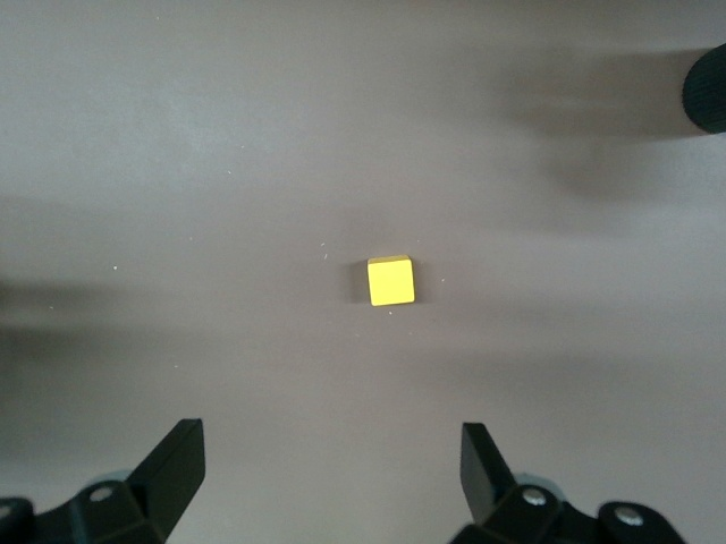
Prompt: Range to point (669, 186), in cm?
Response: 52.3

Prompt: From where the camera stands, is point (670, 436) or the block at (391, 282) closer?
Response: block at (391, 282)

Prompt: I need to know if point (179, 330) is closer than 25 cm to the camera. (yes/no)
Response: No.

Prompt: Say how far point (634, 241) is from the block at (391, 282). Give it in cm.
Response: 30.7

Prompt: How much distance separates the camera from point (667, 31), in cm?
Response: 49.3

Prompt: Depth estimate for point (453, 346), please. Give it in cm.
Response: 56.3

